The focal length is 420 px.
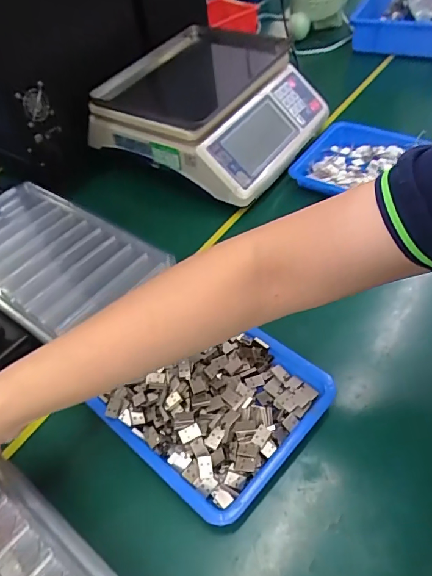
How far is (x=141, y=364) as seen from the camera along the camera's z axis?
309mm

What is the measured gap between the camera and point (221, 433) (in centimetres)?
36.3

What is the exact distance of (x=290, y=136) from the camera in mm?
663

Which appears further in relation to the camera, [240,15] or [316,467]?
[240,15]

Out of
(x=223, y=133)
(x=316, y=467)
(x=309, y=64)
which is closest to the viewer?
(x=316, y=467)

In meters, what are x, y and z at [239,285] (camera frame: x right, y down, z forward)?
(0.017, -0.001, 0.300)

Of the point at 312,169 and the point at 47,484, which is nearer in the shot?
the point at 47,484

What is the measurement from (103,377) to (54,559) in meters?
0.13

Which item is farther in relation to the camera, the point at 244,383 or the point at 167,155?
the point at 167,155

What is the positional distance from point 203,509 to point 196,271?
0.19 metres

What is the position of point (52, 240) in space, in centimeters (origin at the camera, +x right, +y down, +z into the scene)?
(-21.3, -5.9, 56.3)

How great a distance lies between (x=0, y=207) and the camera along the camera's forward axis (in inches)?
25.05

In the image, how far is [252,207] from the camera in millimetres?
609

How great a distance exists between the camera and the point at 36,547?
0.910 feet

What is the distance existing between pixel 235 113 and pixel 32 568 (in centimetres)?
57.3

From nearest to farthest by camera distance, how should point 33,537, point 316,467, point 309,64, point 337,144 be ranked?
point 33,537, point 316,467, point 337,144, point 309,64

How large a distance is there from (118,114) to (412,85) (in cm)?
55.0

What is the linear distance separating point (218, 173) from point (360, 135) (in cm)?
25.8

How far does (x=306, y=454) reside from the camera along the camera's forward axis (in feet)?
1.21

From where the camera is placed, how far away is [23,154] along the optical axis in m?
0.66

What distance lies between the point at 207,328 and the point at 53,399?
0.12m

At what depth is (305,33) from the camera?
97.9 cm

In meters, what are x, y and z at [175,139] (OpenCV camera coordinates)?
(-0.053, -0.196, 0.585)
